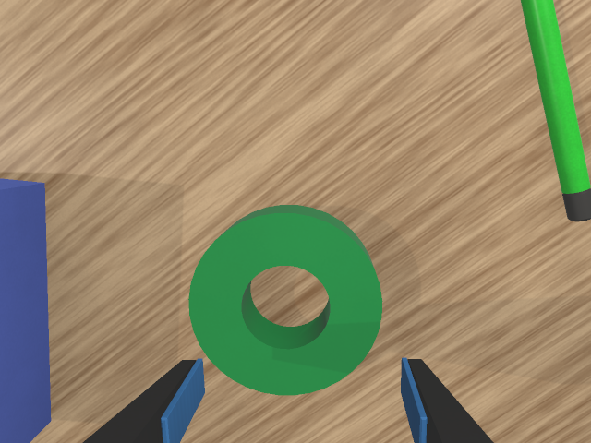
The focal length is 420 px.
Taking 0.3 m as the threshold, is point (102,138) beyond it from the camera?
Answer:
nope
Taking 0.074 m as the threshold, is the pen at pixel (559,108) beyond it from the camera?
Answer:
yep
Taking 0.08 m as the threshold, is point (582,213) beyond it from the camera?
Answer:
yep
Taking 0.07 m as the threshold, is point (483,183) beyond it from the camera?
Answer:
yep
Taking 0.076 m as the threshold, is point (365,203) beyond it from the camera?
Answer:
yep
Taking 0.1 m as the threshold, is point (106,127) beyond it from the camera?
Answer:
yep
